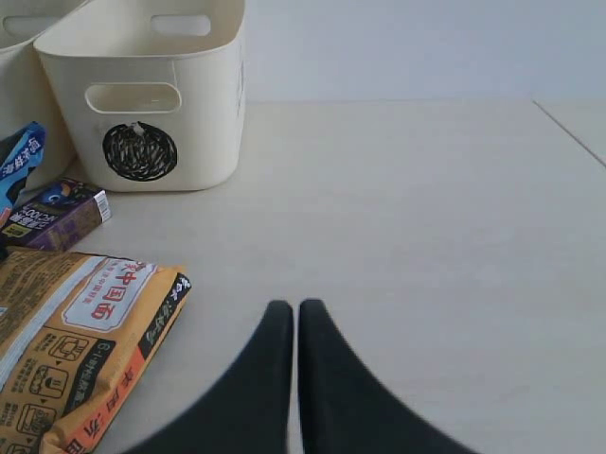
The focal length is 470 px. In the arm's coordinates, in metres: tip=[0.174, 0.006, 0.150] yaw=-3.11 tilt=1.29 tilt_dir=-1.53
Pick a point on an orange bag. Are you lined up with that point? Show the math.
Orange bag: pixel (66, 351)
Going straight down, the gripper lands: below the picture
Error right in the picture ≈ -0.133 m
Error up in the picture ≈ 0.088 m
Picture right, in the arm's axes = (cos(yaw), sin(yaw)) = (cos(-3.11), sin(-3.11)) = (-1.000, -0.032)
Picture up, in the arm's axes = (-sin(yaw), cos(yaw)) = (0.032, -1.000)
Move = error right × picture right + error up × picture up = -0.133 × (-1.000, -0.032) + 0.088 × (0.032, -1.000) = (0.136, -0.084) m
Target = tip + move = (0.174, 0.006) + (0.136, -0.084) = (0.310, -0.078) m
Distance to move = √(0.136² + (-0.084)²) = 0.160 m
Lined up (within 0.02 m)? 0.160 ≥ 0.02, so no
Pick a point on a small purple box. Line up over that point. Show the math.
Small purple box: pixel (62, 213)
Going straight down, the gripper lands: below the picture
Error right in the picture ≈ -0.204 m
Error up in the picture ≈ 0.241 m
Picture right, in the arm's axes = (cos(yaw), sin(yaw)) = (cos(-3.11), sin(-3.11)) = (-1.000, -0.032)
Picture up, in the arm's axes = (-sin(yaw), cos(yaw)) = (0.032, -1.000)
Move = error right × picture right + error up × picture up = -0.204 × (-1.000, -0.032) + 0.241 × (0.032, -1.000) = (0.212, -0.234) m
Target = tip + move = (0.174, 0.006) + (0.212, -0.234) = (0.386, -0.228) m
Distance to move = √(0.212² + (-0.234)²) = 0.316 m
Lined up to begin with (within 0.02 m)? 0.316 ≥ 0.02, so no
